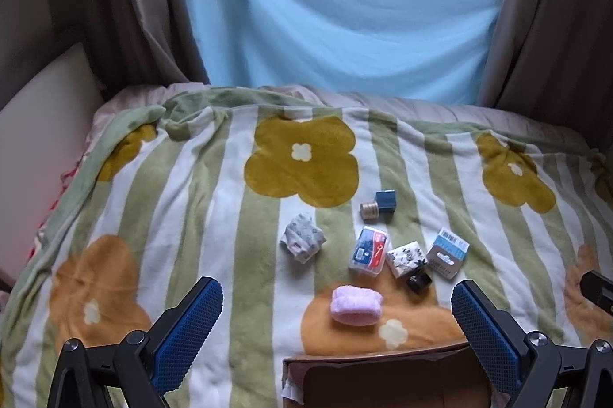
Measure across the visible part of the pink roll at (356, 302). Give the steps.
True size ≈ 6.6 cm
Endpoints: (353, 326), (359, 287)
Size in pixels = sqrt((359 - 353)^2 + (326 - 287)^2) = 39 px
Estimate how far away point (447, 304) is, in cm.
45.1
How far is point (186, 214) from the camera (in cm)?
50.0
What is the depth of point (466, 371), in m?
0.38
